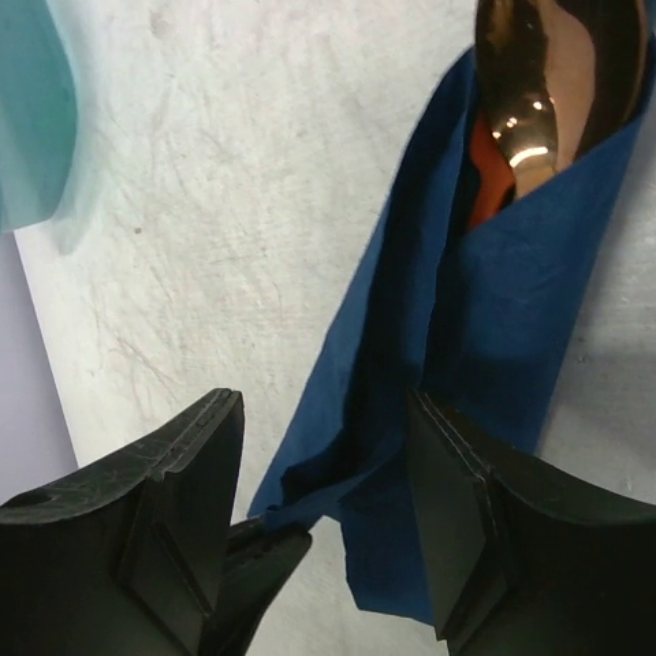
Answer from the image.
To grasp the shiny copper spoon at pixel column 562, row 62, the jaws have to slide right.
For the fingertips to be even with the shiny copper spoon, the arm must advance three centimetres.
